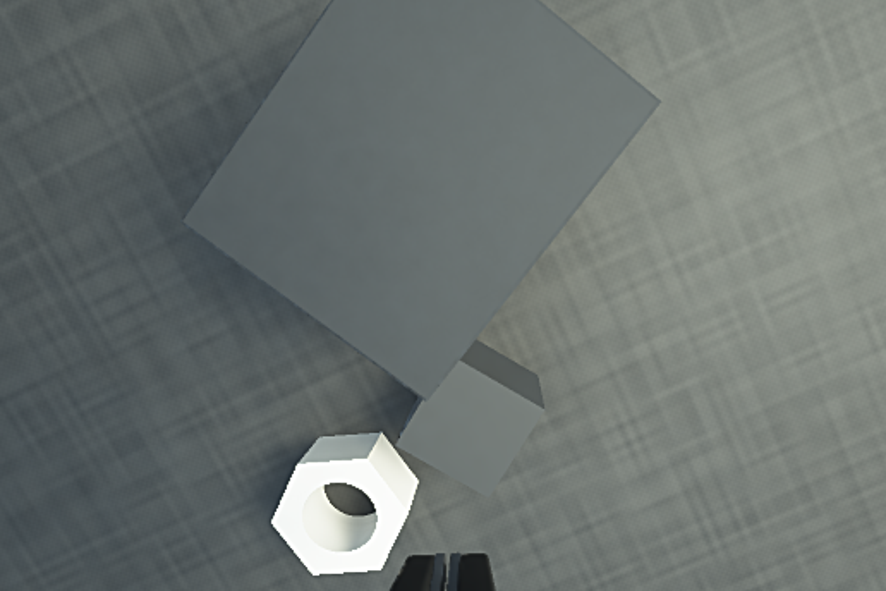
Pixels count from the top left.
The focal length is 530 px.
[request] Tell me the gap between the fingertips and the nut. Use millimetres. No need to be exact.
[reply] 103
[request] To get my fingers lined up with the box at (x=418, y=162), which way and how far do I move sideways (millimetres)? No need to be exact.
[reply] left: 6
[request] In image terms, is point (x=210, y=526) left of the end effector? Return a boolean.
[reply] true
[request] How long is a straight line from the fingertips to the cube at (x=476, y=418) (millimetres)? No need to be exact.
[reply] 57
